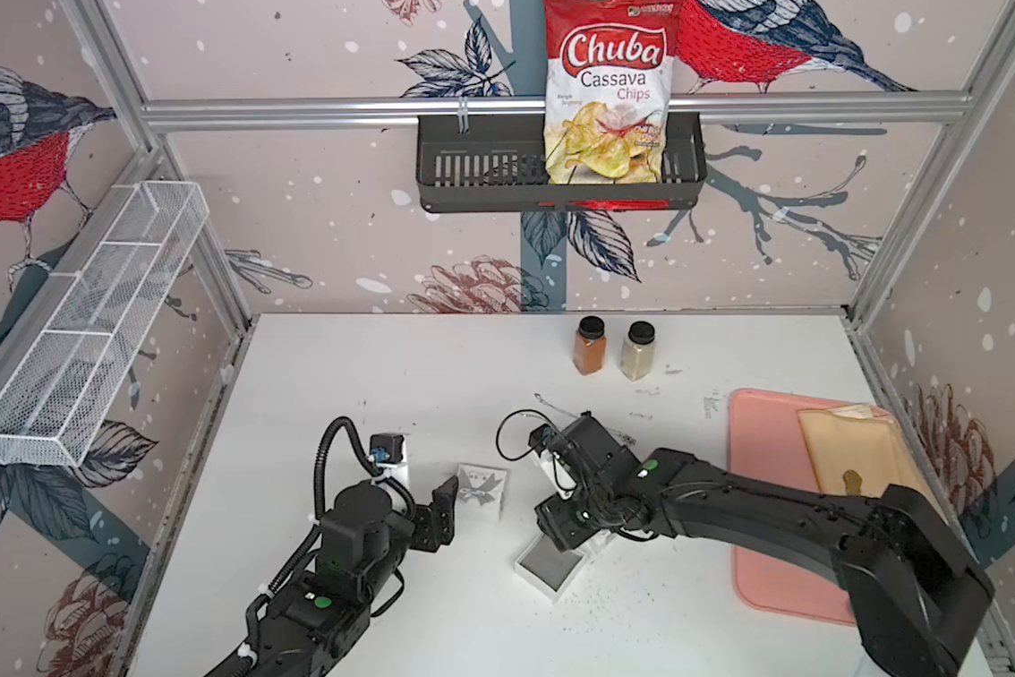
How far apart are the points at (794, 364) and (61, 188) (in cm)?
113.8
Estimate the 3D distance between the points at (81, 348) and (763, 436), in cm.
97.3
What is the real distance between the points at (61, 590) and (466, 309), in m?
0.764
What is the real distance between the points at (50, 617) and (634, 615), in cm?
72.6
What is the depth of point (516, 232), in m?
1.141
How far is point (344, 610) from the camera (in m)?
0.615
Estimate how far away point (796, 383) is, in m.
1.142
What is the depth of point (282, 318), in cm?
124.6
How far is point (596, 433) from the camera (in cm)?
70.7
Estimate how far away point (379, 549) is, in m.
0.650
